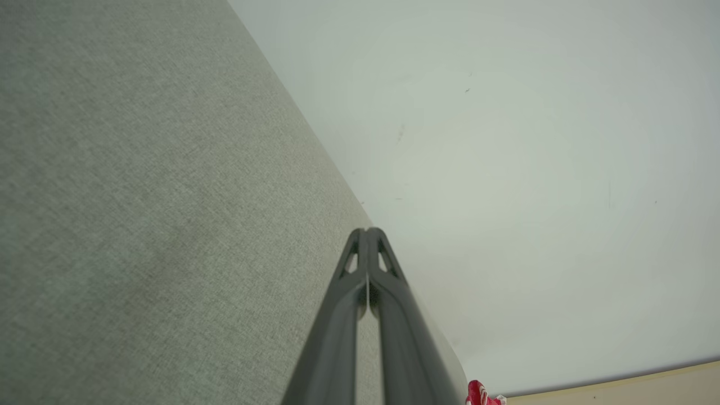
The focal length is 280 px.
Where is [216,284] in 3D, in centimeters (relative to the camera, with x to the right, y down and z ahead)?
(-8.2, 4.0, 15.4)

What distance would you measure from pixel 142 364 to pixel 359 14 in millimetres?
618

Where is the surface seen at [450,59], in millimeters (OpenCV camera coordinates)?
(184, -319, 555)

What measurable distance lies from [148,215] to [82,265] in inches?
1.44

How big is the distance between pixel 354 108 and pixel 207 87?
1.442ft

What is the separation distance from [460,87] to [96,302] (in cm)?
65.3

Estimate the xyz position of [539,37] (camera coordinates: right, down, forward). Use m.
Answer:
(0.354, -0.352, 0.526)

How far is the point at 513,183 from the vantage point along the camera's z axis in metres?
0.69

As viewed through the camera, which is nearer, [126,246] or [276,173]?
[126,246]

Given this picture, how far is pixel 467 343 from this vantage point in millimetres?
1073

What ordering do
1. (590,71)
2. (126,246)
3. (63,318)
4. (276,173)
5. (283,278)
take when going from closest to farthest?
(63,318)
(126,246)
(283,278)
(276,173)
(590,71)

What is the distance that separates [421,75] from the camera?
1.884 ft

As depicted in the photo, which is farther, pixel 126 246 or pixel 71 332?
pixel 126 246

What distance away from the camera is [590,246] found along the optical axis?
0.79 metres

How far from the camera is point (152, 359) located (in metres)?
0.12

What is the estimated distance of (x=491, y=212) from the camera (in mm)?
745

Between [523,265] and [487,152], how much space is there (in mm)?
411

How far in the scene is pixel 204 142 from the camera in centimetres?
18.7

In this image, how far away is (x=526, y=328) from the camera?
3.264 ft

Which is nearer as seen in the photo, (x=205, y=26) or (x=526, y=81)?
(x=205, y=26)

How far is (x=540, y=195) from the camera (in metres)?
0.71

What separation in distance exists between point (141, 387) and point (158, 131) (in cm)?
13.5

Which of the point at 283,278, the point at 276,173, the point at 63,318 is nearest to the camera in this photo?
the point at 63,318
